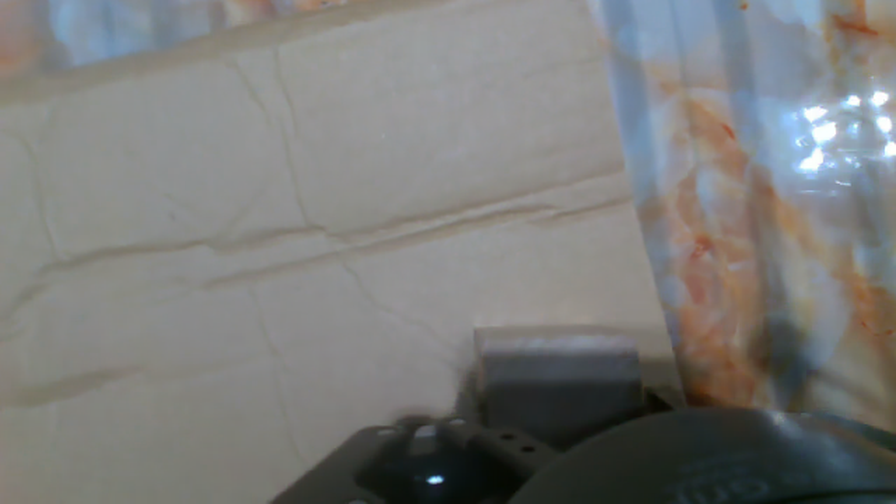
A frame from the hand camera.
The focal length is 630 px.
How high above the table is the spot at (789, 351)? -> approx. 0 mm
